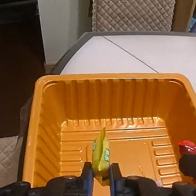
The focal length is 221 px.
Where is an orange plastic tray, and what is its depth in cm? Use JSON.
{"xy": [49, 128], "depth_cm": 27.6}
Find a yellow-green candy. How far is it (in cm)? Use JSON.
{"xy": [101, 153], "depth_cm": 14.5}
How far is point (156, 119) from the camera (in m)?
0.34
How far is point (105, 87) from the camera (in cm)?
30.5
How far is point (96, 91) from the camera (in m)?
0.31
